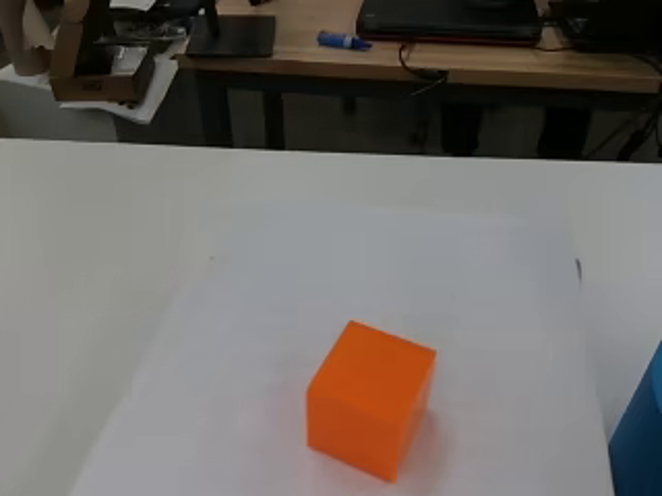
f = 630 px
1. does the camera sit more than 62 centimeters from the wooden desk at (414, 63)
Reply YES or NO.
YES.
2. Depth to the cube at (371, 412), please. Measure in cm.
23.7 centimeters, roughly.
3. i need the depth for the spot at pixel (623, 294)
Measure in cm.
Somewhere near 55.4 centimeters.
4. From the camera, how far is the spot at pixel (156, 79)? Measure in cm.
Roughly 157.5 centimeters from the viewpoint.
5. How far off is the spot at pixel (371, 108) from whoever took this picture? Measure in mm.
It's roughly 2381 millimeters from the lens.
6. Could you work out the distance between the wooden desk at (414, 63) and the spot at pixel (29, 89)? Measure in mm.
1001 millimeters or so.
